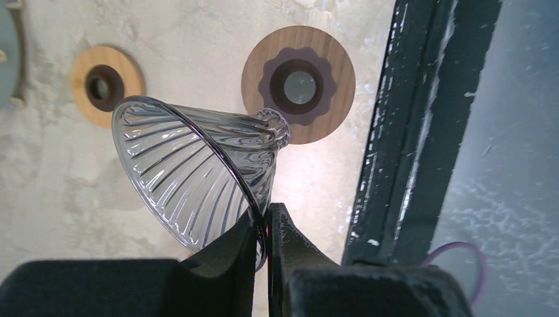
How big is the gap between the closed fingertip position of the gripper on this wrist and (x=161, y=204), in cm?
7.3

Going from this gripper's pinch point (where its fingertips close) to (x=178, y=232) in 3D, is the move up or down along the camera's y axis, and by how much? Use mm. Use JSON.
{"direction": "down", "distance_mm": 19}

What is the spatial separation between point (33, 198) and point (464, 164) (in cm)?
70.1

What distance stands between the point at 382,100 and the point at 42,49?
516 millimetres

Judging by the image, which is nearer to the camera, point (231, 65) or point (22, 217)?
point (231, 65)

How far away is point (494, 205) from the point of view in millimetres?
367

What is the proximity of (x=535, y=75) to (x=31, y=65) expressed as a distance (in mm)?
706

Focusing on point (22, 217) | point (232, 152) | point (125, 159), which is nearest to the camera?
point (232, 152)

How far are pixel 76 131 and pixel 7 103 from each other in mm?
100

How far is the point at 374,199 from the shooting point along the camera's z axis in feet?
1.302

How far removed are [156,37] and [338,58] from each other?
0.973 ft

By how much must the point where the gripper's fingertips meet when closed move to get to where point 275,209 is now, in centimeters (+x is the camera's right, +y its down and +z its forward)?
(0.4, -0.2, -1.5)

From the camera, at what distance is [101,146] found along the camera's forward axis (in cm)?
45.6

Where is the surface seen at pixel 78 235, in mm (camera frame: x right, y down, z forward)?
(-372, 134, 506)

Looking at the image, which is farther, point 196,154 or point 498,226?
point 498,226

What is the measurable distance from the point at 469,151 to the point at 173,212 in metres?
0.358

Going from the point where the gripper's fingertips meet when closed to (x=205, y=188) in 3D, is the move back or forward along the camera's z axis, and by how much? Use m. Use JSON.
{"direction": "forward", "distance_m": 0.030}

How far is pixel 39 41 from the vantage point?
43.3 centimetres

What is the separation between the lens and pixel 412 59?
34.8 cm

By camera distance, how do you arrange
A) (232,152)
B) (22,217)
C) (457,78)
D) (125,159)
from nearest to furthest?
(232,152) < (125,159) < (457,78) < (22,217)

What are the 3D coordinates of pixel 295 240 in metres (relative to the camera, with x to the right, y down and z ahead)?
(0.004, 0.027, 0.096)

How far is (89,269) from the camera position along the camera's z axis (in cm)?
3.3

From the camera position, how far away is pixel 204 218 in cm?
17.8

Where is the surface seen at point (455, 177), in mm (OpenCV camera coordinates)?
(224, 22, 367)

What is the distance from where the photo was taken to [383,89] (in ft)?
1.191

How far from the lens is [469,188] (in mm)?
367

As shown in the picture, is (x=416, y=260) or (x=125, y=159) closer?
(x=125, y=159)
